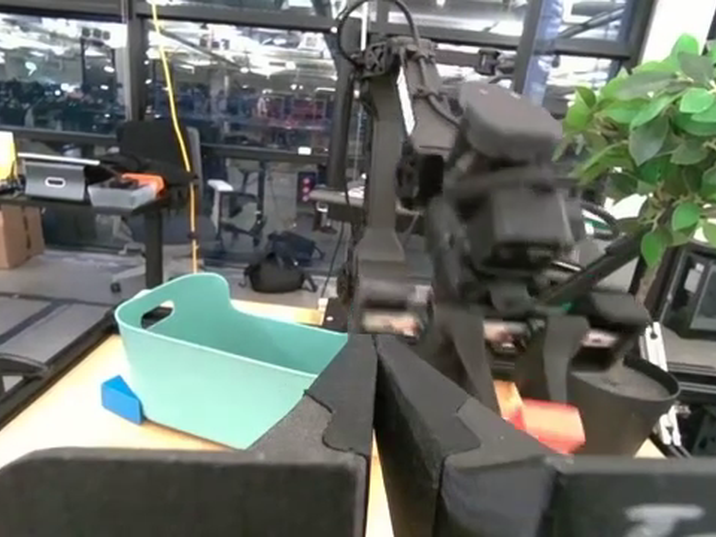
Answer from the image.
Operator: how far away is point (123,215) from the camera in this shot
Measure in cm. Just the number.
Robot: 181.2
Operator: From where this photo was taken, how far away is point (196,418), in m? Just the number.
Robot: 0.467
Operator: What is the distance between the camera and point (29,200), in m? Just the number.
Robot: 1.737
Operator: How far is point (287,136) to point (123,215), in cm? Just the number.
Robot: 172.9
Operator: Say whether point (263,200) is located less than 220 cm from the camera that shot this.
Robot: no
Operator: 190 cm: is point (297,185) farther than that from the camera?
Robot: yes
